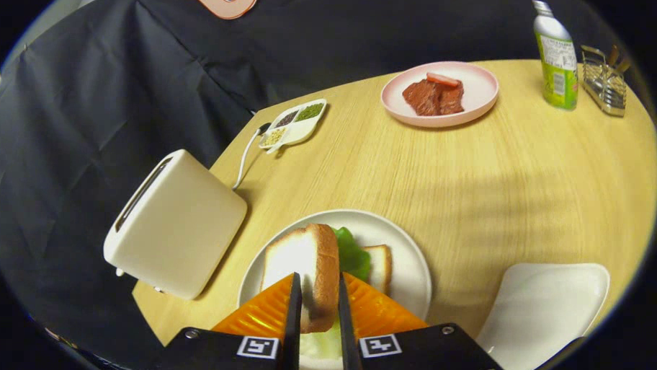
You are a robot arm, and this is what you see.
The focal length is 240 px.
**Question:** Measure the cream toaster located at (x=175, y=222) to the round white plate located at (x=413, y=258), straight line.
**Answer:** 11.2 inches

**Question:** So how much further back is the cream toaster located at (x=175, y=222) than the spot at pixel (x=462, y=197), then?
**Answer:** Around 1.6 inches, I think.

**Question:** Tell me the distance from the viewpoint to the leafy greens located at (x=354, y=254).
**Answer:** About 7.8 inches.

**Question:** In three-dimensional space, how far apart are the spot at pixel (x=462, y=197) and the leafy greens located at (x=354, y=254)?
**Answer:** Somewhere around 5.2 inches.

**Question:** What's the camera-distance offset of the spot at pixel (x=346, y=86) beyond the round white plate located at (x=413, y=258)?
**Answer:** That's about 14.7 inches.

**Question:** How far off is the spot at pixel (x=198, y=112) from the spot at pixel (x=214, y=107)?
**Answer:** 3.0 inches

